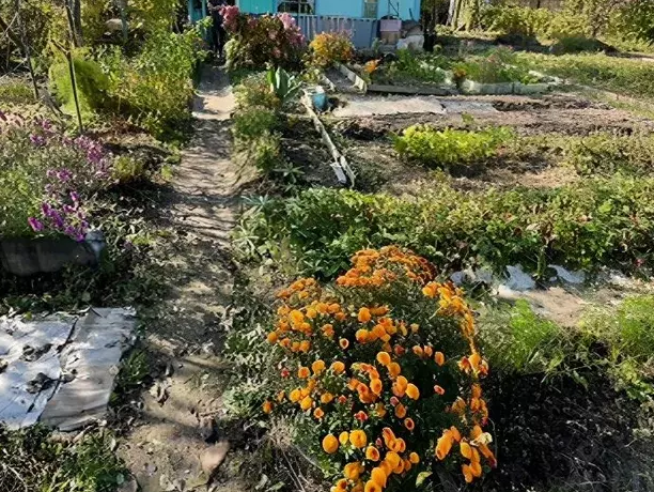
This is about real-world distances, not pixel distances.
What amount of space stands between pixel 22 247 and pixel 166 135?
3637 mm

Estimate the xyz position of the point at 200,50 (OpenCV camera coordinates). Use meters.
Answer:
(-3.19, -4.91, 10.85)

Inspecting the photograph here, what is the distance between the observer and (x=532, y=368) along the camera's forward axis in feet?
9.31

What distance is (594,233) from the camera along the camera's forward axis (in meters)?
4.25

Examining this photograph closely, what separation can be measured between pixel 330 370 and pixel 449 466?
0.62 m

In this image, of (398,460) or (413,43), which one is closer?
(398,460)

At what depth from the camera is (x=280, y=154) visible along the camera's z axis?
5.81m

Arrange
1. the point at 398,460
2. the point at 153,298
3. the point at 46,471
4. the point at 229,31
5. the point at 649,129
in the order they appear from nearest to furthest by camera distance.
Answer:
1. the point at 398,460
2. the point at 46,471
3. the point at 153,298
4. the point at 649,129
5. the point at 229,31

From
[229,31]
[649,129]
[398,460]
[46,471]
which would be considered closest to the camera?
[398,460]

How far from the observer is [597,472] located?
8.08ft

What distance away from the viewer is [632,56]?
15947 millimetres

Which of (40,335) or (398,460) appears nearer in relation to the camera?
(398,460)

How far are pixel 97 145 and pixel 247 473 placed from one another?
360 cm

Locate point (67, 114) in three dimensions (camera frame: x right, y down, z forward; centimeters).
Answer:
(-392, -199, 657)

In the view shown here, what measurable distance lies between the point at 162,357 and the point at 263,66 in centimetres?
958

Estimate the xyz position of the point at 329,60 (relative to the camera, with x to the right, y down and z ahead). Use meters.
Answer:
(0.05, -5.00, 11.77)

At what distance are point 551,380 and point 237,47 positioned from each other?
10.4m

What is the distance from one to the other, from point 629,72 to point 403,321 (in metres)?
13.9

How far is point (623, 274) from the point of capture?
4.17 m

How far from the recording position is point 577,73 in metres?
12.5

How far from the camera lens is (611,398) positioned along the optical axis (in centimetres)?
285

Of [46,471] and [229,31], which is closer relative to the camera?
[46,471]

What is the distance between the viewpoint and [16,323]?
314 centimetres
